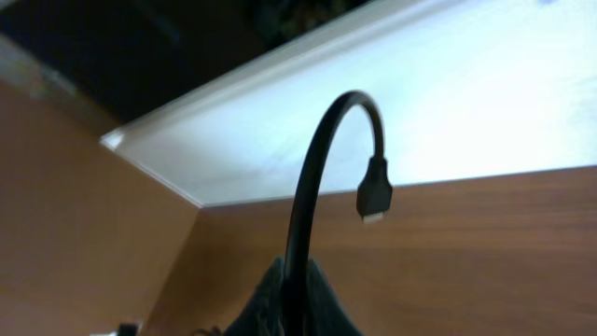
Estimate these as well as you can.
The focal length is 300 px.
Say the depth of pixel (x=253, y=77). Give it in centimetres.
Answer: 55.2cm.
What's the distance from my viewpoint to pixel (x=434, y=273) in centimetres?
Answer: 54.1cm.
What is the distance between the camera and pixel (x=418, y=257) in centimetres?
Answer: 57.6cm.
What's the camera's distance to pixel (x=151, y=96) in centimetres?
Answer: 104.2cm.
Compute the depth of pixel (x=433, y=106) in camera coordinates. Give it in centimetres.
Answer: 49.3cm.
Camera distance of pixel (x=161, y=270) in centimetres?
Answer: 98.4cm.
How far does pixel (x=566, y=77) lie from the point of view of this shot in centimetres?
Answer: 39.8cm.
